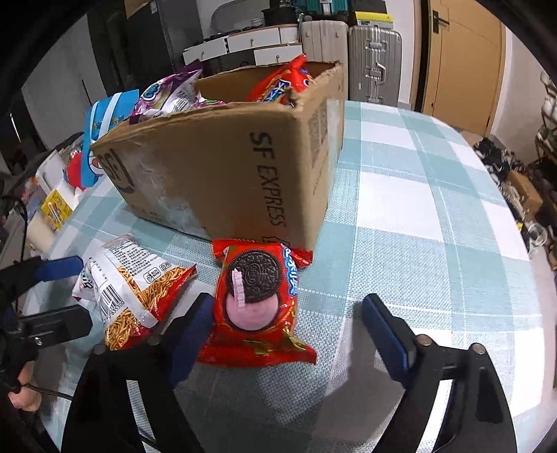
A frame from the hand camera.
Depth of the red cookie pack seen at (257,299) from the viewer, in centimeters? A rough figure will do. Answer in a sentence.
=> The red cookie pack seen at (257,299) has a depth from the camera of 10 centimeters.
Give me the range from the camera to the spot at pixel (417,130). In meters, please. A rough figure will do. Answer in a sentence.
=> The estimated depth of the spot at pixel (417,130) from the camera is 0.27 meters.
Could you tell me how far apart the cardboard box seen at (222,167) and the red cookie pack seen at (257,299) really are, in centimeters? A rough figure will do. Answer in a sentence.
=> The distance separating the cardboard box seen at (222,167) and the red cookie pack seen at (257,299) is roughly 7 centimeters.
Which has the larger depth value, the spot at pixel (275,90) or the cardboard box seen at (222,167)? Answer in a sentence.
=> Looking at the spot at pixel (275,90) and the cardboard box seen at (222,167), the one further back is the spot at pixel (275,90).
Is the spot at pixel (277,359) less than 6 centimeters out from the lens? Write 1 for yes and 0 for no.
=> 0
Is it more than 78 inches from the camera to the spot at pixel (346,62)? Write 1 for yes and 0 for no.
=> 0
